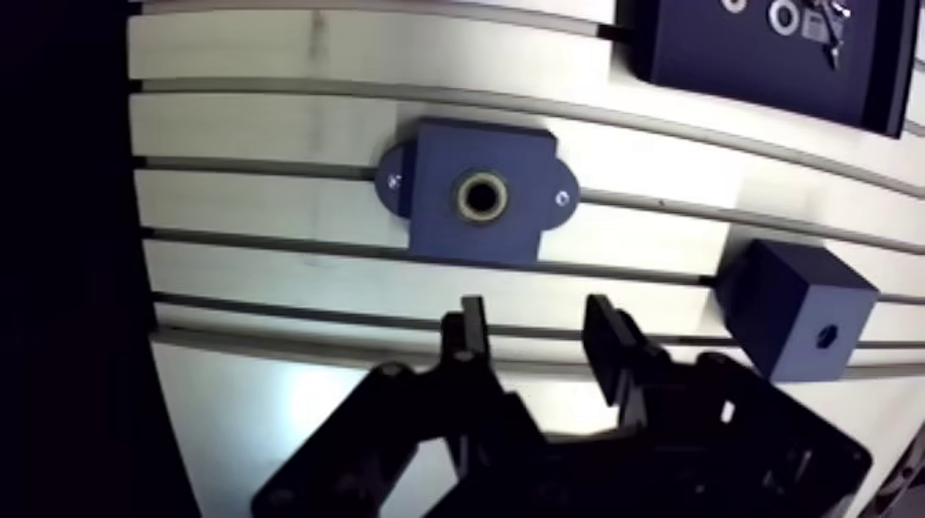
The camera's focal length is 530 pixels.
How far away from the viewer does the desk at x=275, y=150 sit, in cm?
30 centimeters.
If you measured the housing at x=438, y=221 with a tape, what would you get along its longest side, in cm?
12 centimeters.
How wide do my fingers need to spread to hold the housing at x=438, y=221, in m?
0.08 meters.
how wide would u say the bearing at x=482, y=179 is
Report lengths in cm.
3 centimeters.
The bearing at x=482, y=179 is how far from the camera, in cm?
28 centimeters.
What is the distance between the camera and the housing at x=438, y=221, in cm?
29 centimeters.
